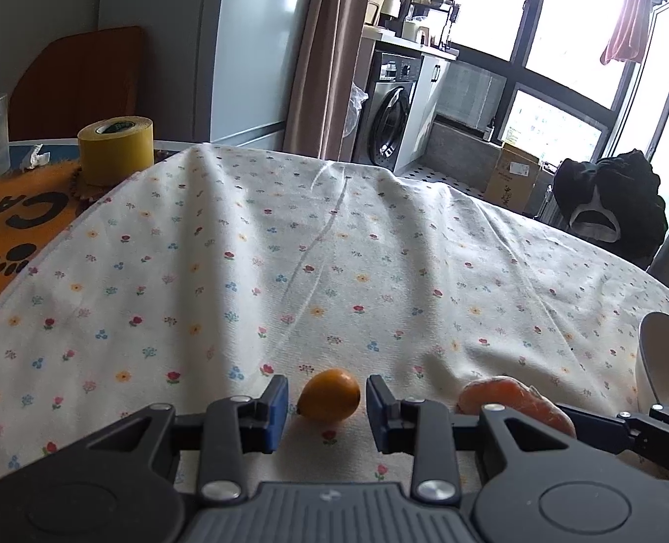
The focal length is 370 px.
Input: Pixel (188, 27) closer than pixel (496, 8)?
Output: Yes.
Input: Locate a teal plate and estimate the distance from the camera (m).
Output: Not visible.
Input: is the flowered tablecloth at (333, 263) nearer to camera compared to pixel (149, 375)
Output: No.
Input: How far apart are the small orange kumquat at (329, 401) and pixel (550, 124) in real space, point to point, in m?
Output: Around 2.813 meters.
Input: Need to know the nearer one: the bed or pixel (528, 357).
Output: Bed not visible.
